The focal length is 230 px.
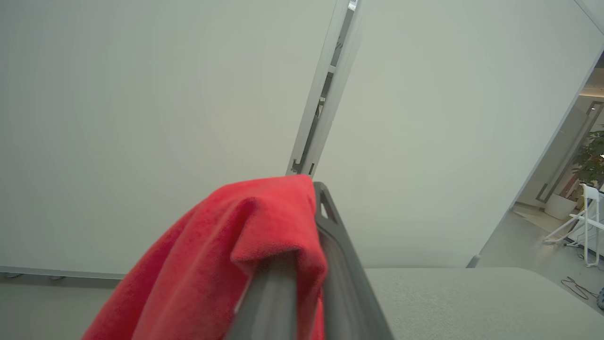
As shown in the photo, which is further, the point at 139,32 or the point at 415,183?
the point at 415,183

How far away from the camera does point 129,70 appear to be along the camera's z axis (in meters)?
0.46

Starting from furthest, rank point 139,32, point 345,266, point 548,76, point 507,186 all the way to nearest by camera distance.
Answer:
point 507,186
point 548,76
point 139,32
point 345,266

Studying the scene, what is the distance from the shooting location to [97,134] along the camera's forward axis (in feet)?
1.59

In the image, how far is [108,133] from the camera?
19.35 inches

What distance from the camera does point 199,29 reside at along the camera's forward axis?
46.3 centimetres

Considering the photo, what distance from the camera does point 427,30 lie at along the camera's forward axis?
1.948ft

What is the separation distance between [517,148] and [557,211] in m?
4.41

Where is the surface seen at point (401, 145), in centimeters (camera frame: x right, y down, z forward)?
(31.1, -7.4, 71.8)

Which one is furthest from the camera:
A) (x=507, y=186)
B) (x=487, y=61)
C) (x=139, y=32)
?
(x=507, y=186)

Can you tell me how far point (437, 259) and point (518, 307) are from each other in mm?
484

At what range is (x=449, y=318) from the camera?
43.0cm

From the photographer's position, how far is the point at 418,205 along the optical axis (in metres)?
0.84

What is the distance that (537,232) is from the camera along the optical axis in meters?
3.02

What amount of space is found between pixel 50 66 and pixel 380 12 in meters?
0.71

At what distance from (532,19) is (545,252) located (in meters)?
2.94

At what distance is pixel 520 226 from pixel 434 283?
3.73 meters

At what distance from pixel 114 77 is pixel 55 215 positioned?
36.6 centimetres

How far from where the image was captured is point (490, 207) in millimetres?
963

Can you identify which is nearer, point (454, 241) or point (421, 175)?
point (421, 175)

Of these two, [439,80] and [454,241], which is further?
[454,241]

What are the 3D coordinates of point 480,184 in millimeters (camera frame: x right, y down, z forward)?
(701, 58, 891)

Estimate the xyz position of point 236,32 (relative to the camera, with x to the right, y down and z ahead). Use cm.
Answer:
(-13.9, -29.1, 48.4)
